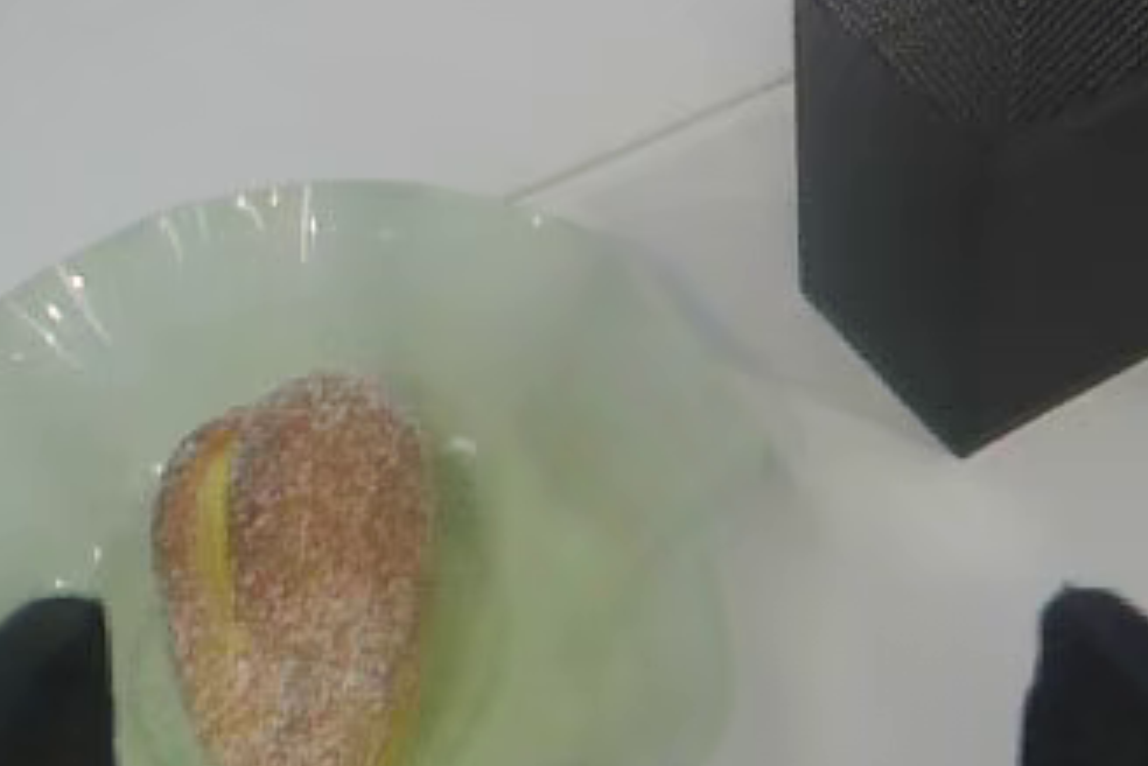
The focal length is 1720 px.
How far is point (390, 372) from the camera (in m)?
0.451
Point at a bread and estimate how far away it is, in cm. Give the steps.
Location: (295, 501)
Edges: (162, 599), (421, 599)
Span in pixels = 421 − 162 = 259 px
Actual span ≈ 5.5 cm
Depth = focal length × actual span / span in pixels = 1720 × 5.5 / 259 = 36.5 cm
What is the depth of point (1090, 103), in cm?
35.8
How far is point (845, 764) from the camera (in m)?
0.379
